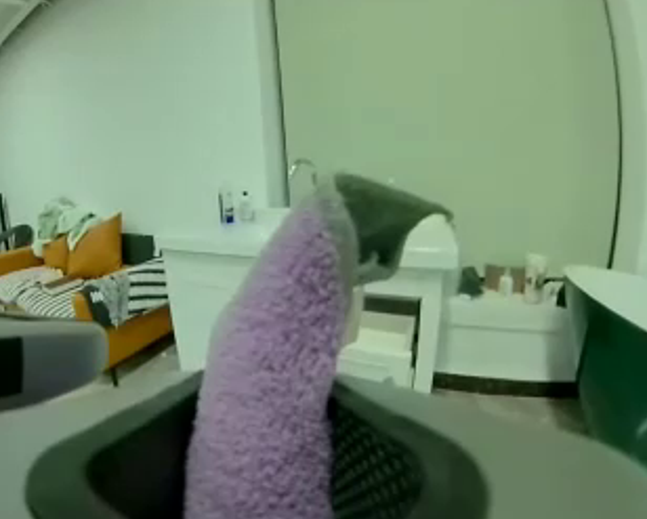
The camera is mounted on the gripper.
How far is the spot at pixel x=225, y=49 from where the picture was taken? 1.24 metres.
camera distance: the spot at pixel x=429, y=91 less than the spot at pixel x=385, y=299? No.
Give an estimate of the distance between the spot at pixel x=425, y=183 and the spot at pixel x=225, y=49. 1.12 metres.
